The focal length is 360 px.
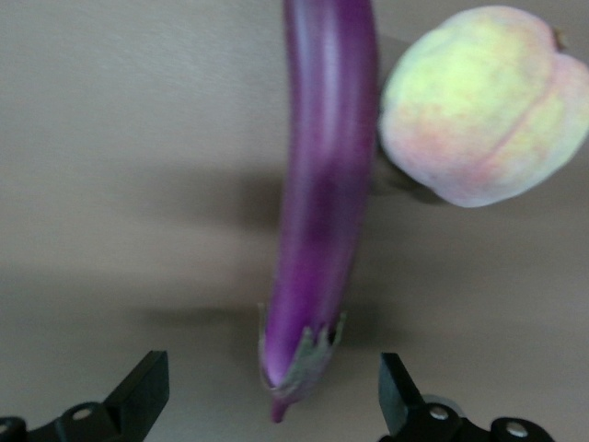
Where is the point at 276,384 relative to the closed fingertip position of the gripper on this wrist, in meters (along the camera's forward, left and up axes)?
(0.029, 0.001, -0.025)

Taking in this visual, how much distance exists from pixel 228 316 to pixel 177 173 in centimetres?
8.7

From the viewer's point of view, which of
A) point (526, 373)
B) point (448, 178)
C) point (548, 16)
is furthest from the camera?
point (526, 373)

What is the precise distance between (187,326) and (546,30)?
0.215m

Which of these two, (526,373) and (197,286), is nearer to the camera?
(197,286)

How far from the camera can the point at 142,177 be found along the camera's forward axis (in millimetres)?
184

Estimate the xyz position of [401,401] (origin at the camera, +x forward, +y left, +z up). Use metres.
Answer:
(0.115, -0.034, -0.057)

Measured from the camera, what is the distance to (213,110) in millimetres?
178

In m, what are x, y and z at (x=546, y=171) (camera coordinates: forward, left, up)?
(0.136, -0.096, 0.020)

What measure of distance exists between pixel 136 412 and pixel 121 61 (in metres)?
0.153

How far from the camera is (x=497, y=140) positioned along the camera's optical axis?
12.7 cm

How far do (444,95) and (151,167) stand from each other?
0.460ft

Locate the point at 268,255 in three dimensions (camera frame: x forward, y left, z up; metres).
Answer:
(0.200, 0.016, -0.017)

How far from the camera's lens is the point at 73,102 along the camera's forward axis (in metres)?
0.172

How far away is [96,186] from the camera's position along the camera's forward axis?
18.3 cm

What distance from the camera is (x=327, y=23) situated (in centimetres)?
14.2

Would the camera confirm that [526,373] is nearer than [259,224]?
No

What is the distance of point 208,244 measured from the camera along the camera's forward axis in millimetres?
196

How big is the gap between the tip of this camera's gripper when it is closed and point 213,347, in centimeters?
6.4

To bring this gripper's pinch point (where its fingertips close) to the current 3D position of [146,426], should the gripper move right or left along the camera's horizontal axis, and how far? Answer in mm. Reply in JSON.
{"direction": "left", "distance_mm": 45}

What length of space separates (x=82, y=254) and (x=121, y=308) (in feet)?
0.122

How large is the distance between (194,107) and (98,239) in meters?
0.088

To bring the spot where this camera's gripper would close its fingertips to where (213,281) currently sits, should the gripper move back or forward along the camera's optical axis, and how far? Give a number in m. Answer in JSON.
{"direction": "forward", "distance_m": 0.037}

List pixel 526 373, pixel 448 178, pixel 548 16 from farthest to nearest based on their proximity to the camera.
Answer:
pixel 526 373, pixel 548 16, pixel 448 178

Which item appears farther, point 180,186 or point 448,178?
point 180,186

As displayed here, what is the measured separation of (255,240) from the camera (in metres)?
0.197

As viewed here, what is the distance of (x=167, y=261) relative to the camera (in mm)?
196
